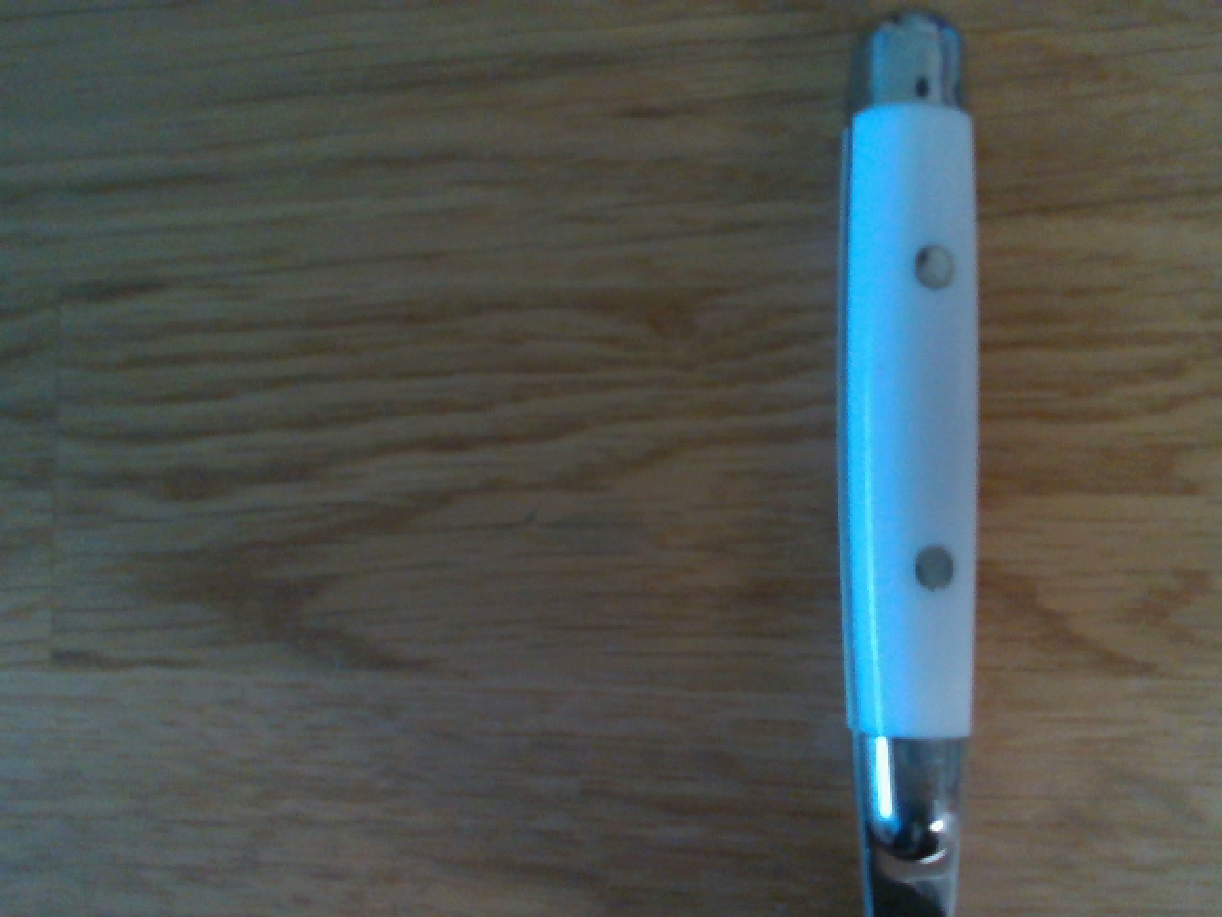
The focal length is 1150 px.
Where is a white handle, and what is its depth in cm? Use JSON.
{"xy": [909, 186], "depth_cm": 13.2}
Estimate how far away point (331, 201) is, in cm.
15.1
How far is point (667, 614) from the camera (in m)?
0.146
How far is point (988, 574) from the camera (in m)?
0.145
